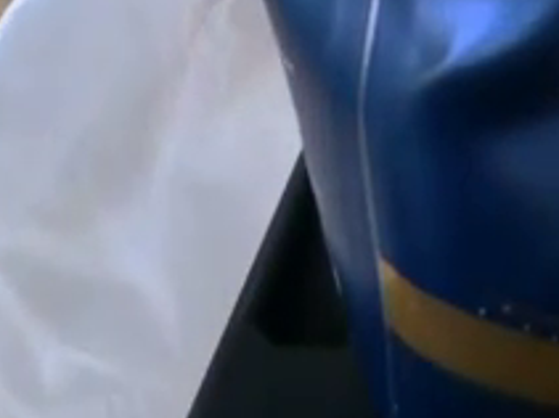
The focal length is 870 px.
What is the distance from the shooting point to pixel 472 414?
65 millimetres

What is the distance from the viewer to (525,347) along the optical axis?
0.202 ft

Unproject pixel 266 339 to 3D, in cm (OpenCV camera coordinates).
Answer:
(-0.1, 1.2, 8.3)

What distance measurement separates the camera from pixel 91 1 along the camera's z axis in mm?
128

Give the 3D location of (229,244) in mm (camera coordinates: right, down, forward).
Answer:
(-9, 6, 170)

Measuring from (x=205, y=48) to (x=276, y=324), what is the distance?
0.076m

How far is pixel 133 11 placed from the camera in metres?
0.134

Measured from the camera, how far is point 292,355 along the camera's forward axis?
0.266 ft

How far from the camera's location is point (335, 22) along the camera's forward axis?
0.177 feet

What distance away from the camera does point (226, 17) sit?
15.3 centimetres

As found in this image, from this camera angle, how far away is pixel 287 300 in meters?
0.089

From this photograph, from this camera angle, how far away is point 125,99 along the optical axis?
0.136 m

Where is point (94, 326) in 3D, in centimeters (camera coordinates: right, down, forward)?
(-2.7, 1.7, 13.9)

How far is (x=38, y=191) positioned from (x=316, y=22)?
0.076m
